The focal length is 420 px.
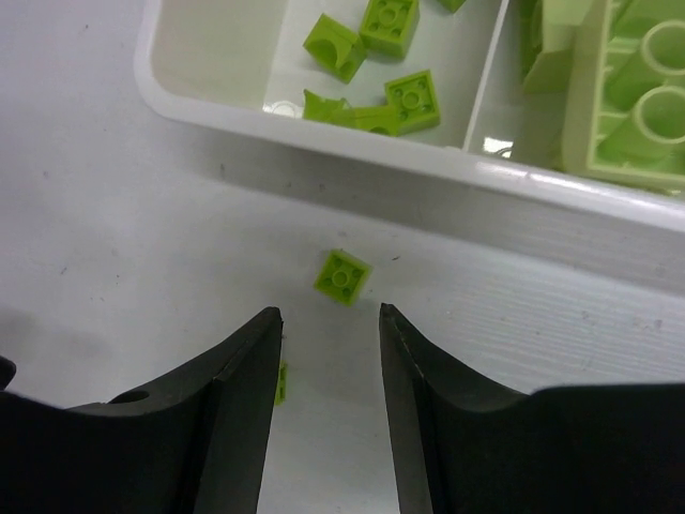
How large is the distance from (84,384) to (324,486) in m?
0.121

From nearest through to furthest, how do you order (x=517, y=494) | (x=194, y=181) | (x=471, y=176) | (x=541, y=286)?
(x=517, y=494), (x=471, y=176), (x=541, y=286), (x=194, y=181)

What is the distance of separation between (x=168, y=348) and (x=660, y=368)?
0.628ft

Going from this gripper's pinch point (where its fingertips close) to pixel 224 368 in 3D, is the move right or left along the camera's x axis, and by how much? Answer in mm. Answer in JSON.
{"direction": "left", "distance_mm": 20}

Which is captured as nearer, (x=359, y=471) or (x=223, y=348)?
(x=223, y=348)

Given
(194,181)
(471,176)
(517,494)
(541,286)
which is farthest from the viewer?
(194,181)

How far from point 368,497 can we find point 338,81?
6.45 inches

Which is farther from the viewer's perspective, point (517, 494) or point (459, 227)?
point (459, 227)

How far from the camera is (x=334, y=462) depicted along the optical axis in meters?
0.172

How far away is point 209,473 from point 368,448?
0.112 meters

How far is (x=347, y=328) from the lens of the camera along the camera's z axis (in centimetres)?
16.8

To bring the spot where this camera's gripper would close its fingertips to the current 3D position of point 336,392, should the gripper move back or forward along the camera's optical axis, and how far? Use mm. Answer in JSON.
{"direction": "forward", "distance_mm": 21}

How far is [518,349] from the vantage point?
6.10 inches

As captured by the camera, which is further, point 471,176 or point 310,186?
point 310,186

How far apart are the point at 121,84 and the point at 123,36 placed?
0.020 m

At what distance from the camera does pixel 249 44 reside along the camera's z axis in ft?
0.490

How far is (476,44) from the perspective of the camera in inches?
5.85

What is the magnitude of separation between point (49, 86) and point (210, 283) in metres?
0.120

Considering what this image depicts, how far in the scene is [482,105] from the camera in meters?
0.149

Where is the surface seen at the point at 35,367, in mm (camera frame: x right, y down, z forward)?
(-148, 52, 200)

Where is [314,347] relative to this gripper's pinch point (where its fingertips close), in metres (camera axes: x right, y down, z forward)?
(-0.007, 0.016, 0.022)

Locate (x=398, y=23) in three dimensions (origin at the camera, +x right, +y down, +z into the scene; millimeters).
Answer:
(18, -80, 142)

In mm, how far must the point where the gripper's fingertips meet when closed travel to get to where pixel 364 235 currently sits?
35

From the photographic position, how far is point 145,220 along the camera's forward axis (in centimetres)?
18.4

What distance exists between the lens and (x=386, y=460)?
0.167m

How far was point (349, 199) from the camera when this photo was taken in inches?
6.51

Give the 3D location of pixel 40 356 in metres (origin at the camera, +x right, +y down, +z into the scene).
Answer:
(-0.145, 0.046, 0.200)
